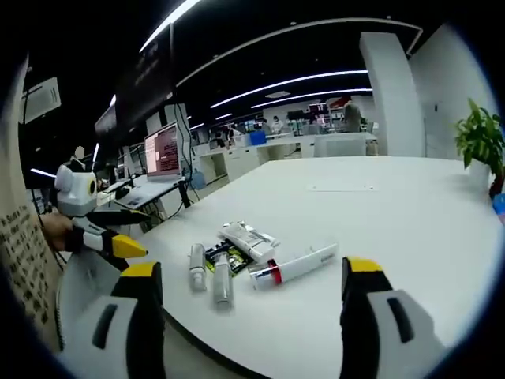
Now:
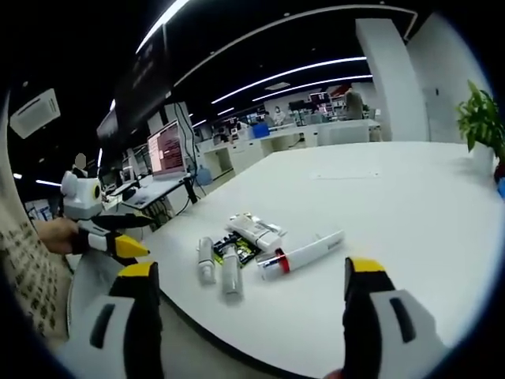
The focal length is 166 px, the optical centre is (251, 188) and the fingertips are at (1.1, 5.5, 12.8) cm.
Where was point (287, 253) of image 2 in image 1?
[280, 264]
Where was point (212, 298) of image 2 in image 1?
[203, 305]
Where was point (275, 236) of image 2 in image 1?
[268, 247]
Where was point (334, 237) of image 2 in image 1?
[328, 250]
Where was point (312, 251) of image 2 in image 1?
[305, 263]
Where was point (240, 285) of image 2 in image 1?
[231, 294]
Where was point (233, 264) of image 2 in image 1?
[225, 273]
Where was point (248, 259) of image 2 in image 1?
[240, 268]
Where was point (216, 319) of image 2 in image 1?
[206, 326]
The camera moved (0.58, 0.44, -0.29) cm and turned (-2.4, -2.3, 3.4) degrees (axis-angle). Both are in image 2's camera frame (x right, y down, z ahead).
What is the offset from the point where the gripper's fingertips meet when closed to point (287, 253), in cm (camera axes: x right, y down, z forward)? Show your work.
In image 1: (280, 264)
Lens distortion: small
Without the rotation = (280, 264) rotated by (2.4, 2.3, -3.4) degrees = (291, 254)
Disparity in x = 291 - 287 = 4 px, too small to triangulate
Estimated depth ≈ 24.6 cm
Right of the camera ≈ 5.8 cm
Down from the camera ≈ 10.4 cm
Offset = (right, down, depth) - fingertips = (5.8, 10.4, 24.6) - (1.1, 5.5, 12.8) = (4.7, 4.9, 11.8) cm
Would the fingertips close on that exact spot? no
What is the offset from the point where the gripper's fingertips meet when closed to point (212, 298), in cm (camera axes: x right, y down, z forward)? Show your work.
In image 1: (203, 305)
Lens distortion: too large to triangulate
Estimated depth ≈ 23.8 cm
Right of the camera ≈ -6.7 cm
Down from the camera ≈ 19.1 cm
Offset = (right, down, depth) - fingertips = (-6.7, 19.1, 23.8) - (1.1, 5.5, 12.8) = (-7.8, 13.6, 11.0) cm
Would the fingertips close on that exact spot? no
